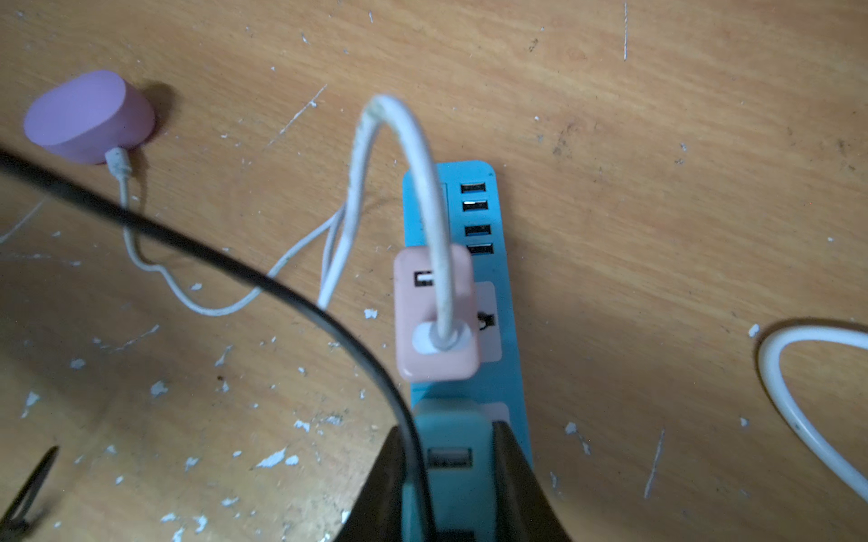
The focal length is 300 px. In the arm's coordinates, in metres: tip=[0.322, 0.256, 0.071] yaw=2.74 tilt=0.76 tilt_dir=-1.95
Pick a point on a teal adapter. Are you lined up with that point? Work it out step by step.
Teal adapter: pixel (449, 473)
Spot straight below the gripper: (441, 441)
Offset right in the image: about 0.003 m
Offset up in the image: about -0.004 m
Image right, in the arm's axes = (cos(yaw), sin(yaw)) = (cos(2.74), sin(2.74)) = (-0.920, 0.391)
Image up, in the arm's axes = (-sin(yaw), cos(yaw)) = (-0.391, -0.920)
Move = offset right * image right + offset up * image up = 0.003 * (-0.920, 0.391) + (-0.004) * (-0.391, -0.920) = (-0.001, 0.005) m
Goal = tip + move = (0.322, 0.256) + (-0.001, 0.005) = (0.321, 0.261) m
Length of the move = sqrt((-0.001)^2 + 0.005^2) = 0.005 m
Lined up (within 0.02 m)? 0.005 < 0.02, so yes
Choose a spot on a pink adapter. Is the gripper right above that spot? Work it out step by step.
Pink adapter: pixel (423, 301)
Spot straight below the gripper: (441, 441)
Offset right in the image: about -0.005 m
Offset up in the image: about 0.038 m
Image right, in the arm's axes = (cos(yaw), sin(yaw)) = (cos(2.74), sin(2.74)) = (-0.920, 0.391)
Image up, in the arm's axes = (-sin(yaw), cos(yaw)) = (-0.391, -0.920)
Move = offset right * image right + offset up * image up = -0.005 * (-0.920, 0.391) + 0.038 * (-0.391, -0.920) = (-0.010, -0.037) m
Goal = tip + move = (0.322, 0.256) + (-0.010, -0.037) = (0.312, 0.219) m
Length of the move = sqrt((-0.010)^2 + (-0.037)^2) = 0.038 m
Lined up (within 0.02 m)? 0.038 >= 0.02, so no
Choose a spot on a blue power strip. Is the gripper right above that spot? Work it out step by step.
Blue power strip: pixel (498, 262)
Spot straight below the gripper: (441, 441)
Offset right in the image: about 0.026 m
Offset up in the image: about 0.064 m
Image right, in the arm's axes = (cos(yaw), sin(yaw)) = (cos(2.74), sin(2.74)) = (-0.920, 0.391)
Image up, in the arm's axes = (-sin(yaw), cos(yaw)) = (-0.391, -0.920)
Move = offset right * image right + offset up * image up = 0.026 * (-0.920, 0.391) + 0.064 * (-0.391, -0.920) = (-0.049, -0.049) m
Goal = tip + move = (0.322, 0.256) + (-0.049, -0.049) = (0.273, 0.207) m
Length of the move = sqrt((-0.049)^2 + (-0.049)^2) = 0.069 m
Lined up (within 0.02 m)? 0.069 >= 0.02, so no
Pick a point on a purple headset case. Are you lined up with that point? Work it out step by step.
Purple headset case: pixel (90, 117)
Spot straight below the gripper: (441, 441)
Offset right in the image: about -0.210 m
Offset up in the image: about 0.151 m
Image right, in the arm's axes = (cos(yaw), sin(yaw)) = (cos(2.74), sin(2.74)) = (-0.920, 0.391)
Image up, in the arm's axes = (-sin(yaw), cos(yaw)) = (-0.391, -0.920)
Move = offset right * image right + offset up * image up = -0.210 * (-0.920, 0.391) + 0.151 * (-0.391, -0.920) = (0.134, -0.221) m
Goal = tip + move = (0.322, 0.256) + (0.134, -0.221) = (0.456, 0.035) m
Length of the move = sqrt(0.134^2 + (-0.221)^2) = 0.258 m
Lined up (within 0.02 m)? 0.258 >= 0.02, so no
